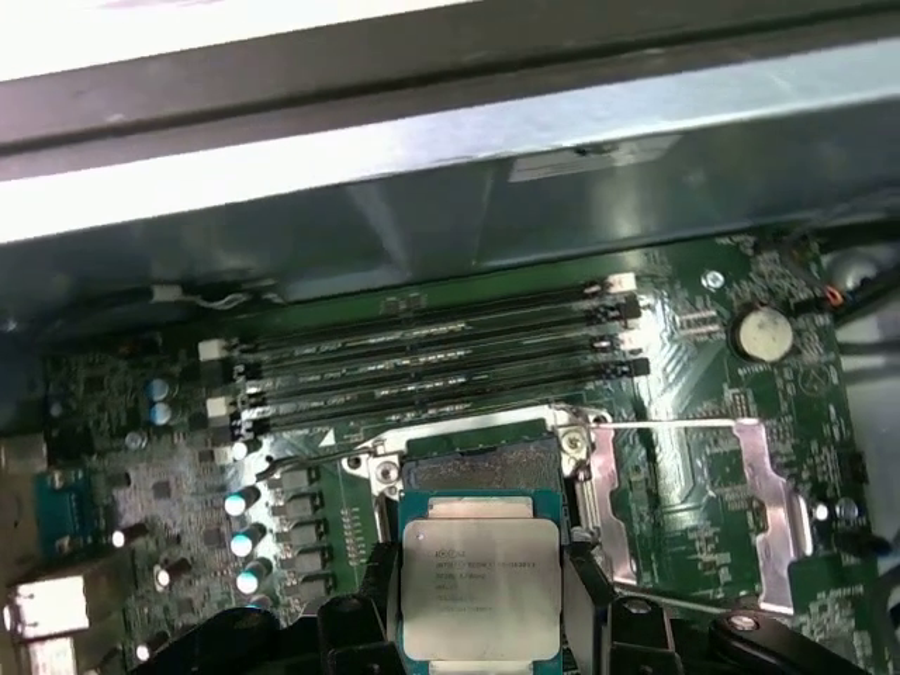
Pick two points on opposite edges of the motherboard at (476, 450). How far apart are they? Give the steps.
Actual span ≈ 29.6 cm
Opposite edges: (47, 447), (858, 454)
Span in pixels = √((858 − 47)² + (454 − 447)²) = 811 px
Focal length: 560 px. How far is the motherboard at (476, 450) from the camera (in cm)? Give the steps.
Distance = focal length × actual span ÷ span in pixels = 560 × 29.6 ÷ 811 = 20.4 cm
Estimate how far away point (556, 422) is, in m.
0.21
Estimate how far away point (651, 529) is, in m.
0.21
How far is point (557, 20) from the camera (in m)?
0.06
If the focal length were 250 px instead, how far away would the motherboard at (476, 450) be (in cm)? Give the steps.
Distance = focal length × actual span ÷ span in pixels = 250 × 29.6 ÷ 811 = 9.1 cm
